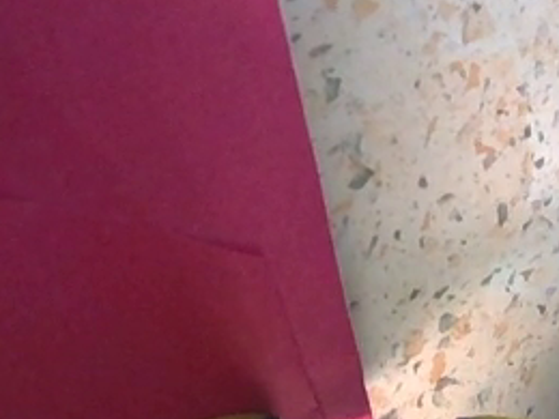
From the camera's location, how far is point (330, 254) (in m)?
0.09

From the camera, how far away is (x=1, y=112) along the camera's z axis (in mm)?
66

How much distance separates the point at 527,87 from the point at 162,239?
5.3 centimetres

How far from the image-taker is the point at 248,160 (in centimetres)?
8.1

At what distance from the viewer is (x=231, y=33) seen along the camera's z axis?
0.246 ft

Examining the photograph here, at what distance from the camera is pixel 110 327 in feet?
0.25

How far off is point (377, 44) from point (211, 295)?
31 millimetres

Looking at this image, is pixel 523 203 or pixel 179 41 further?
pixel 523 203

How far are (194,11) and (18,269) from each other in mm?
26

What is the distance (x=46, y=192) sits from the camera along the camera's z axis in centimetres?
7.0

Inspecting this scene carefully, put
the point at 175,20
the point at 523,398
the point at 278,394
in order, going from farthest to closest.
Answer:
the point at 523,398 → the point at 278,394 → the point at 175,20

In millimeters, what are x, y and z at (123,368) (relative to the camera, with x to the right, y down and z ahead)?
(-14, 14, 80)

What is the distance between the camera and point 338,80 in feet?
0.28

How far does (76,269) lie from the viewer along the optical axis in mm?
73

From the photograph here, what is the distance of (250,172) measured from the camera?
0.08m

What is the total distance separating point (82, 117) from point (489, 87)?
52 mm

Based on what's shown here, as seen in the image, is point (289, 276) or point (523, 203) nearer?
point (289, 276)

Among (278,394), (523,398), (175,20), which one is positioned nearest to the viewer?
(175,20)

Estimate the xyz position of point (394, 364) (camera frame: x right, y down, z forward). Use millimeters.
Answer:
(15, 19, 106)

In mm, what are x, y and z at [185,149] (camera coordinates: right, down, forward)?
(-8, -5, 76)
